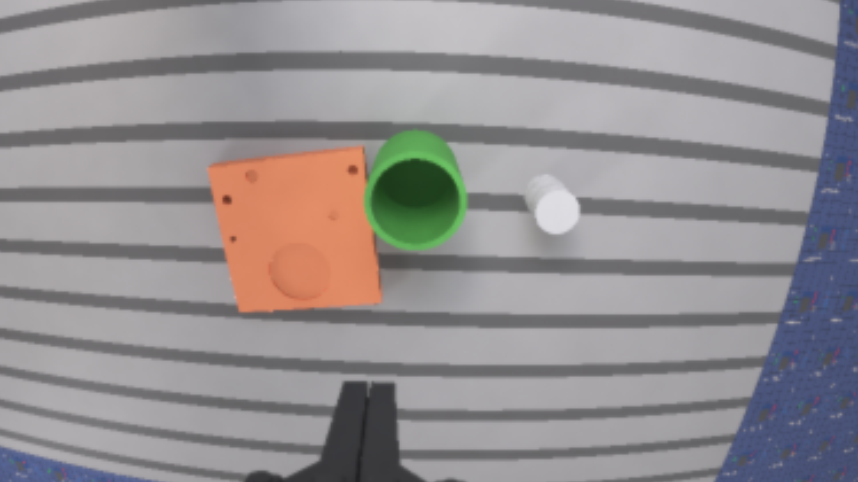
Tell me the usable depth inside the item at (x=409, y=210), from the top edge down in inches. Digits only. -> 3
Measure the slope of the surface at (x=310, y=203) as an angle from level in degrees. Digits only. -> 0
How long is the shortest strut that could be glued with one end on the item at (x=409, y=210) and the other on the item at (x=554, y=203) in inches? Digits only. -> 2
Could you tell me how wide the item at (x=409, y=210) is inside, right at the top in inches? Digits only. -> 2
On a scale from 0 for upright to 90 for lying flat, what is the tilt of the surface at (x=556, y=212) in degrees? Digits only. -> 90
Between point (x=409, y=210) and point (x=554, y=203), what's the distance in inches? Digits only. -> 4
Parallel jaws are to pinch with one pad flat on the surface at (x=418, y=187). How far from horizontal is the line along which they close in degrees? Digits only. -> 90
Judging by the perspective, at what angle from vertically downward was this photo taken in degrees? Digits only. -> 21
